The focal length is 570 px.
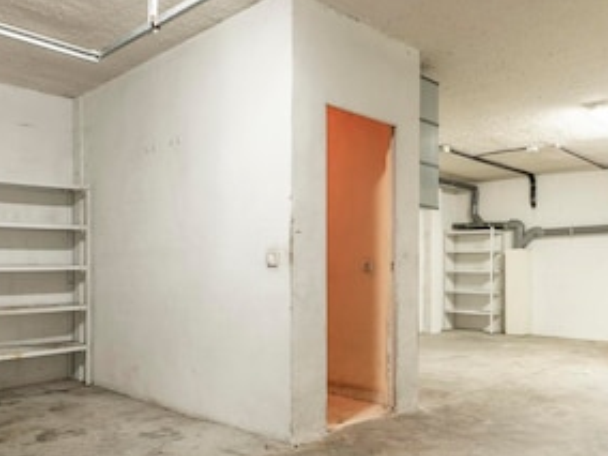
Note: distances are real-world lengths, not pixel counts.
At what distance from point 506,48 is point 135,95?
9.56 ft

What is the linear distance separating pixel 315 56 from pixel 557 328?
24.4 feet

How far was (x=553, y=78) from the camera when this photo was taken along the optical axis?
4.92 m

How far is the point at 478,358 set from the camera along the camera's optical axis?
265 inches

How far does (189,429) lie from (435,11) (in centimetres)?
308

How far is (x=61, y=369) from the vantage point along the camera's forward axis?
5.31 m

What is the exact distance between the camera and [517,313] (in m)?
9.42

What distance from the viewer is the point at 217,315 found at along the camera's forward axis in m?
3.77

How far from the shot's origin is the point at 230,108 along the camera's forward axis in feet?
12.3

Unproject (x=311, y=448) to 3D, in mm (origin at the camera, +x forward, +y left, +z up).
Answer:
(3203, -43, -1250)

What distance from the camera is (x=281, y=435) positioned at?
3302 millimetres

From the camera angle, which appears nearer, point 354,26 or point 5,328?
point 354,26

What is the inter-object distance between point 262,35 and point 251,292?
1.59 meters

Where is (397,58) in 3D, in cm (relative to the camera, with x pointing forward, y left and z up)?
(410, -67, 121)

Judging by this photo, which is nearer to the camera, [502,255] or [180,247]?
[180,247]

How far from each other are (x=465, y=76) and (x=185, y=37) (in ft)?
7.72

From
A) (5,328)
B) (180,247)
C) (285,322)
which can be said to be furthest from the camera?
(5,328)

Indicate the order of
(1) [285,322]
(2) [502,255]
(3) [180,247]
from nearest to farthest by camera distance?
(1) [285,322] < (3) [180,247] < (2) [502,255]

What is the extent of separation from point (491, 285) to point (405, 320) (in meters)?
5.96

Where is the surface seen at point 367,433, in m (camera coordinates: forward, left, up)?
(3.50, -0.39, -1.27)

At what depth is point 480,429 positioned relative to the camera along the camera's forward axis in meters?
3.65

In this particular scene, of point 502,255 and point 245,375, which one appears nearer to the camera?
point 245,375

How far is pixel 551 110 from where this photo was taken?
5877mm
